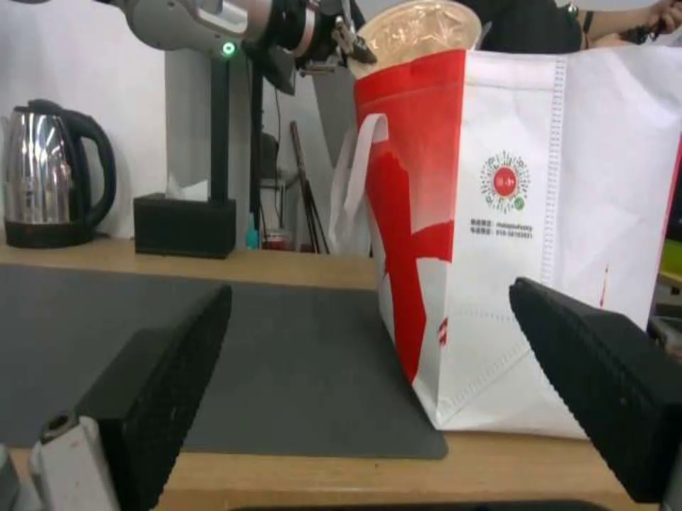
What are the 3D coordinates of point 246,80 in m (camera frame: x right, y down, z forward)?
(-0.355, -0.496, 1.280)

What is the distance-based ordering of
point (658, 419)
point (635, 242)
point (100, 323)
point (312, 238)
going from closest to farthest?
point (658, 419) < point (635, 242) < point (100, 323) < point (312, 238)

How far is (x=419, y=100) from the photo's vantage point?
0.345 m

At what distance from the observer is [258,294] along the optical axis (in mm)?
627

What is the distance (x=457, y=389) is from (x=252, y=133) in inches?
49.03

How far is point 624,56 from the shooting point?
30.6 cm

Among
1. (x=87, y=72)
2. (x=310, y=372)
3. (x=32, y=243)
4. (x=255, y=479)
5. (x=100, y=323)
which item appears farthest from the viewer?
(x=87, y=72)

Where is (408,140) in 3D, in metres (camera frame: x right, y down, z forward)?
(0.067, -0.091, 0.355)

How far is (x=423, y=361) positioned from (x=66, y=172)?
0.818m

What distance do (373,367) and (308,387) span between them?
0.092m

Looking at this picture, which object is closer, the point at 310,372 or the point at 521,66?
the point at 521,66

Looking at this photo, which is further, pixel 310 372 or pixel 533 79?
pixel 310 372

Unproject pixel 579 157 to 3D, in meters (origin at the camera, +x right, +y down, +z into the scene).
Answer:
(0.219, -0.071, 0.319)

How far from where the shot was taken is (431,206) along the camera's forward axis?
0.344 metres

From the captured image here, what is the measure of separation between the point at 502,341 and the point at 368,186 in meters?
0.191

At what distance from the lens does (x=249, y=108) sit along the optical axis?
1.352 meters

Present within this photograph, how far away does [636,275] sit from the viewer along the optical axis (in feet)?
1.055

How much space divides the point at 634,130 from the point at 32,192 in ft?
3.256

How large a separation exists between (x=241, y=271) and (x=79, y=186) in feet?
1.342

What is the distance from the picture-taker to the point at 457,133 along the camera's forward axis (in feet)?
1.082

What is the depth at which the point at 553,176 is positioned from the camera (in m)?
0.323

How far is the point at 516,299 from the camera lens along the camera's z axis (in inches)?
4.81

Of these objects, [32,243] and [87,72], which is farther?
[87,72]
